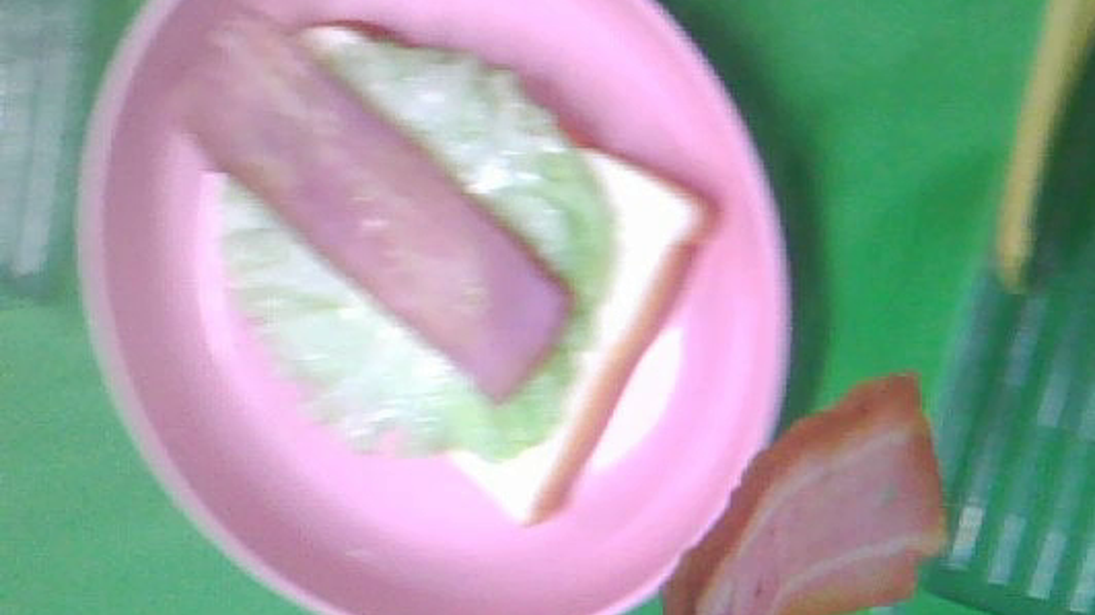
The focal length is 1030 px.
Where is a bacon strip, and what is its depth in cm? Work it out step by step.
Pixel: (359, 188)
Edges: (202, 54), (546, 352)
Size in the image = sqrt((546 - 202)^2 + (352 - 54)^2) = 455 px
Actual size: about 12.8 cm
Depth = focal length * actual size / size in the image = 1030 * 12.8 / 455 = 29.0 cm
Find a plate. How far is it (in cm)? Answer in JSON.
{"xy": [385, 546], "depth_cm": 32.2}
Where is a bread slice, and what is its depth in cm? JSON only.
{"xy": [661, 219], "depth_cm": 27.1}
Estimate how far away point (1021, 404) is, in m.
0.277
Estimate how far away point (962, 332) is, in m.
0.278
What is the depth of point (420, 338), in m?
0.287
